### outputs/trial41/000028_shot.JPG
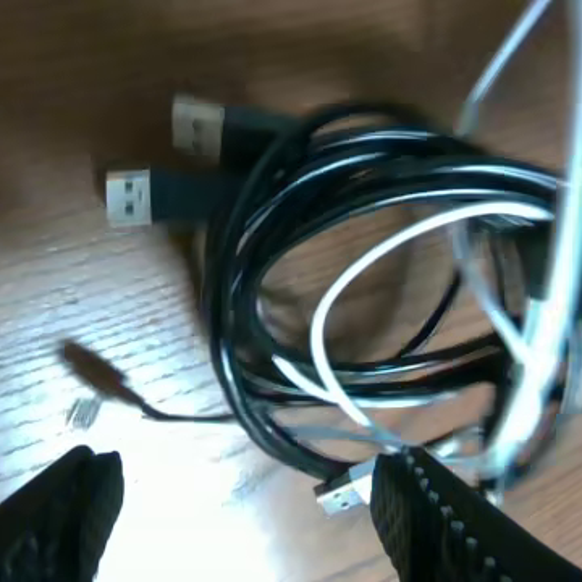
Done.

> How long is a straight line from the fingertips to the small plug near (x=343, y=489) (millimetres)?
Around 77 millimetres
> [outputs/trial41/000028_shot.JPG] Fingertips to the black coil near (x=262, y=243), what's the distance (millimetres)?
Around 61 millimetres
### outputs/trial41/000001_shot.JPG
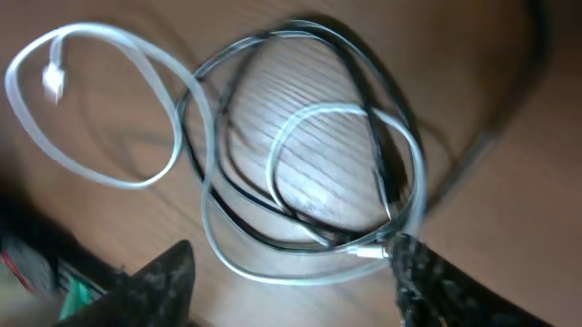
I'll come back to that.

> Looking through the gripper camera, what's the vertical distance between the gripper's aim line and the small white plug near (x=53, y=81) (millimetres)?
33 millimetres up
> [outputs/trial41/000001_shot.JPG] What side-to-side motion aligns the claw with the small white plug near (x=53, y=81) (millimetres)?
190 millimetres to the left
